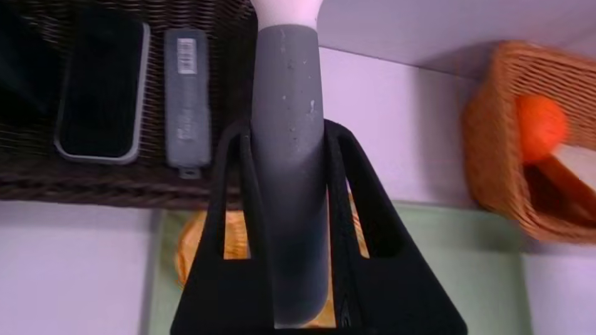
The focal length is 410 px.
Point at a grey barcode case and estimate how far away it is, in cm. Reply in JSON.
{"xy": [186, 94], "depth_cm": 35.3}
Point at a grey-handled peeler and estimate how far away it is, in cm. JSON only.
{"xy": [287, 63], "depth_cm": 11.7}
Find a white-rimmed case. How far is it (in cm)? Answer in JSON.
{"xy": [101, 89], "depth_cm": 33.2}
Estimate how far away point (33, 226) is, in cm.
31.8
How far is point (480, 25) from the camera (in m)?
0.386
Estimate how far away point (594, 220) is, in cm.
38.9
